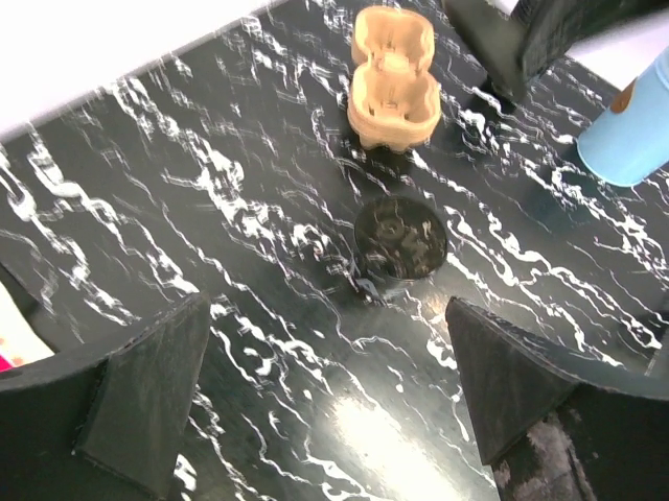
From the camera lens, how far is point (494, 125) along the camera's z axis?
581 millimetres

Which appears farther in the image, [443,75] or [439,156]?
[443,75]

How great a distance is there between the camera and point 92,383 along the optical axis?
2.97 inches

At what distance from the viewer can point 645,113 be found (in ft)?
1.59

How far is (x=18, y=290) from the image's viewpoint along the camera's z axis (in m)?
0.39

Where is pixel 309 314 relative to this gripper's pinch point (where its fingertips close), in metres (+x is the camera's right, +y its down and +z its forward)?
(-0.025, 0.043, 0.270)

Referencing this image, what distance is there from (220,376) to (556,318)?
37.1 cm

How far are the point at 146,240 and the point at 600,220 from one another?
56.0 cm

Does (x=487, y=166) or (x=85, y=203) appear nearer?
(x=85, y=203)

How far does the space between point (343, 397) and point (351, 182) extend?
0.25 metres

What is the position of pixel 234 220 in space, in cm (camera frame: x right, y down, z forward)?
(-11.3, -3.7, 45.3)

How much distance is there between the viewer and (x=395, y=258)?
1.146 feet

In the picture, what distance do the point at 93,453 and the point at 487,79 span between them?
2.255 feet

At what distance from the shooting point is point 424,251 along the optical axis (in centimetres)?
34.8

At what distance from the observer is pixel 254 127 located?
0.51 meters

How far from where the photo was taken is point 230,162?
0.49 m

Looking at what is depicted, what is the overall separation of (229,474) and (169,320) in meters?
0.29

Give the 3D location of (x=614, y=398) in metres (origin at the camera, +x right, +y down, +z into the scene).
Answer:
(0.043, 0.022, 0.062)

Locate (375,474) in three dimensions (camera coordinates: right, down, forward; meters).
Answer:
(0.036, 0.198, 0.364)

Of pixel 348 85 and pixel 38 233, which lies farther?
pixel 348 85

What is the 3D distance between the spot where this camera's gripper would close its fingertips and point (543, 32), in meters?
0.20

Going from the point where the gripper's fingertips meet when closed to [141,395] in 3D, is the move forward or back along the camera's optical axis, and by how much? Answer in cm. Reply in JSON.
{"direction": "back", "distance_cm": 5.4}

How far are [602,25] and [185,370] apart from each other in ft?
0.87

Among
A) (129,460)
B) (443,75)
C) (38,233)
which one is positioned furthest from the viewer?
(443,75)

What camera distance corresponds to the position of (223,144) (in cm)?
49.6

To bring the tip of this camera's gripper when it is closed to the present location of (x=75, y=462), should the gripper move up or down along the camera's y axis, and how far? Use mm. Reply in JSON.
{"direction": "down", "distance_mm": 18}

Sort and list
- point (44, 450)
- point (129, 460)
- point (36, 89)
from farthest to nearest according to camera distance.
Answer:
point (36, 89), point (129, 460), point (44, 450)
